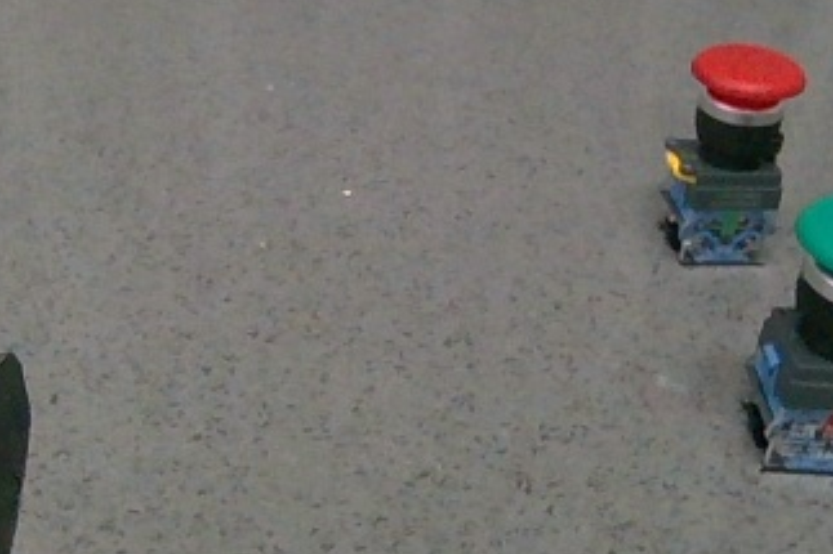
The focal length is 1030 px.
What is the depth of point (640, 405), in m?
0.317
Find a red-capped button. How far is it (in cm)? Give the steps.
Location: (744, 76)
Edge pixels: (695, 77), (805, 77)
Apparent span = 805 - 695 = 110 px
True span ≈ 3.7 cm
Distance from the camera = focal length × true span / apparent span = 1030 × 3.7 / 110 = 34.6 cm
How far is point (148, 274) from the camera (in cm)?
37.4
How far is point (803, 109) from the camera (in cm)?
49.6
